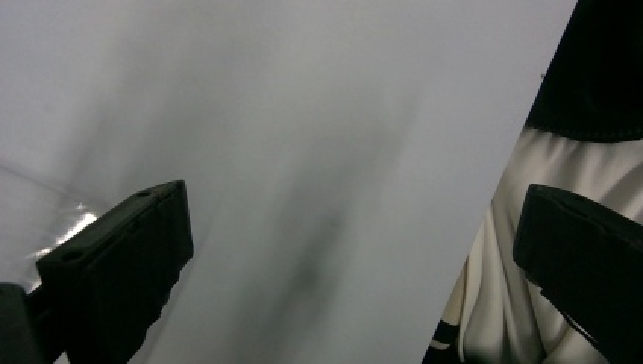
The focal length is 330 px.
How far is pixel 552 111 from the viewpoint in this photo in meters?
0.193

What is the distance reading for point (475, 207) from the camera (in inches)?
7.06

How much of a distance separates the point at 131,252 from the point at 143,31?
127 millimetres

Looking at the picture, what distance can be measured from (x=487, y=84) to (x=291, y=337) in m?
0.169

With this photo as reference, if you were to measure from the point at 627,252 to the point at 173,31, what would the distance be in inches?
6.97

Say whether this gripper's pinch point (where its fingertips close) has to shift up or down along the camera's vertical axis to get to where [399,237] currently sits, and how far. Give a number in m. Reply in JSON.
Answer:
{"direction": "down", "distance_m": 0.021}

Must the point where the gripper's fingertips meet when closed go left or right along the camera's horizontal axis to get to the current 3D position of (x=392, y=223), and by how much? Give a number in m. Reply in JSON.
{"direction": "right", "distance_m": 0.027}

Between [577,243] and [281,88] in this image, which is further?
[281,88]

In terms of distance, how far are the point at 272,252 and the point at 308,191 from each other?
0.114 feet

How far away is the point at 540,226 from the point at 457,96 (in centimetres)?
11.5

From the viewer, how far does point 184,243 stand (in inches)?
3.40

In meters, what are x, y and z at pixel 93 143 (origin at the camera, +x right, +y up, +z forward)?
(-0.104, 0.018, 0.148)

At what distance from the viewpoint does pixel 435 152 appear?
17.5 cm

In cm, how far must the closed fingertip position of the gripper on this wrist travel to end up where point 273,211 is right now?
5.9

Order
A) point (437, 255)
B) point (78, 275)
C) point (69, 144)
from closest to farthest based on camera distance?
1. point (78, 275)
2. point (69, 144)
3. point (437, 255)

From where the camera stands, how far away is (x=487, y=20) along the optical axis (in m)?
0.178

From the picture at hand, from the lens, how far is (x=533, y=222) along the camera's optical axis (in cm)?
8.0

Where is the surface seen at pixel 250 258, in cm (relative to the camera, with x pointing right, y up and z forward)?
(-3.4, -3.7, 16.0)

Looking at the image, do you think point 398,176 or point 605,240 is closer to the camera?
point 605,240

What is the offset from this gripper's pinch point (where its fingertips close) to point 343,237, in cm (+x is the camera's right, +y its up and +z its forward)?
(0.2, -2.1, 5.4)

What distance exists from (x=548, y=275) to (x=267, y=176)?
11.8 cm

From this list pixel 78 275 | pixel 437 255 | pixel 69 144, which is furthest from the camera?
pixel 437 255

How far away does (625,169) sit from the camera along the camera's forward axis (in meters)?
0.197

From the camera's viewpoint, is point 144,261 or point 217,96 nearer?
point 144,261

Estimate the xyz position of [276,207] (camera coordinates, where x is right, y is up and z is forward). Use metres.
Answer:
(-0.022, -0.012, 0.162)

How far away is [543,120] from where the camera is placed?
19.6cm

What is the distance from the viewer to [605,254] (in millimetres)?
65
